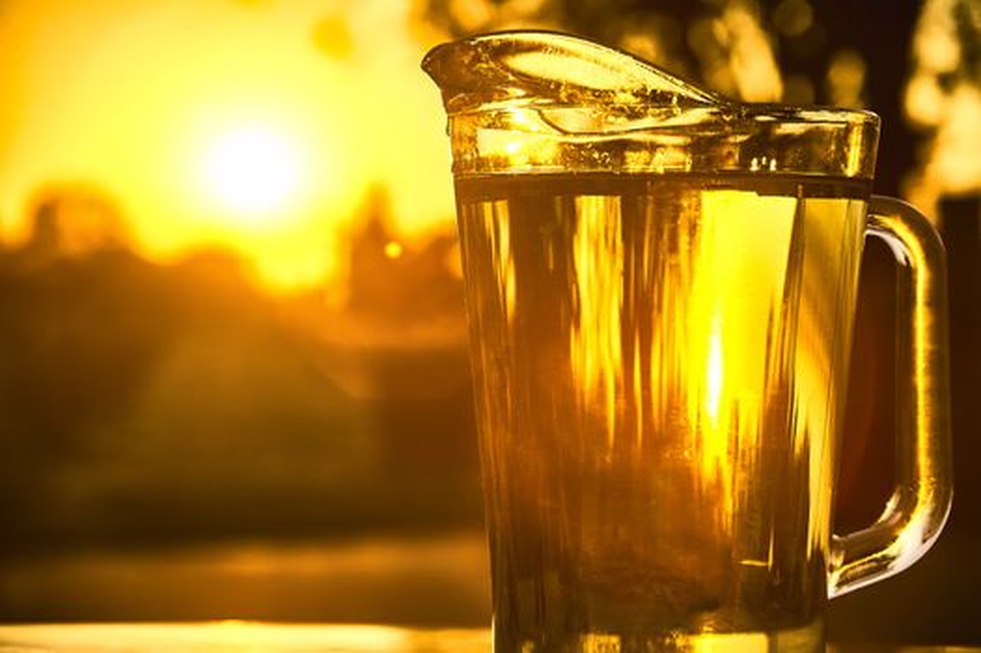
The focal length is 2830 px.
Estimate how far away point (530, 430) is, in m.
0.847
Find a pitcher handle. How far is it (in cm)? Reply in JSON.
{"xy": [914, 409], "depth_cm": 90.7}
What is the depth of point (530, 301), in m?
0.847
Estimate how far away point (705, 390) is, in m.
0.836
